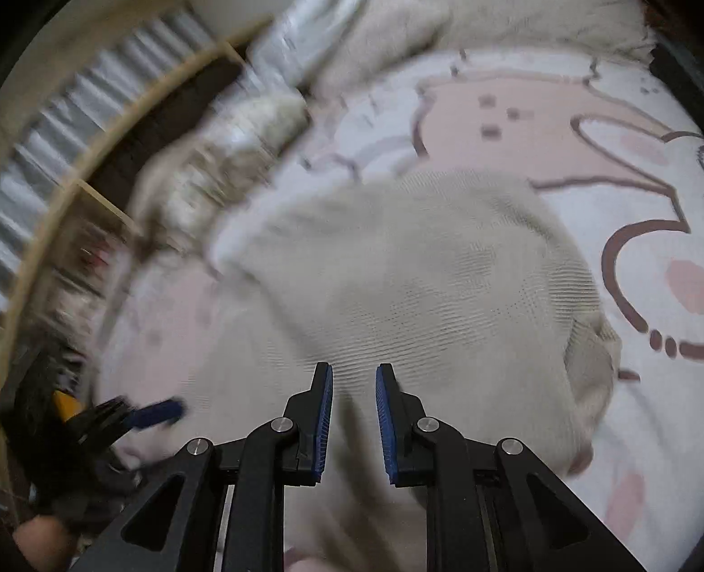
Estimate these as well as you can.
Pixel 427,272 or pixel 488,332: which one is nearer the camera?
=> Pretty sure it's pixel 488,332.
Tell me the distance from the camera to pixel 362,167.
=> That's 31.0 centimeters.
How far does the camera sit from pixel 159,313?
=> I'd say 35.7 centimeters.
Depth to pixel 290,112, please.
=> Approximately 39.6 centimeters.
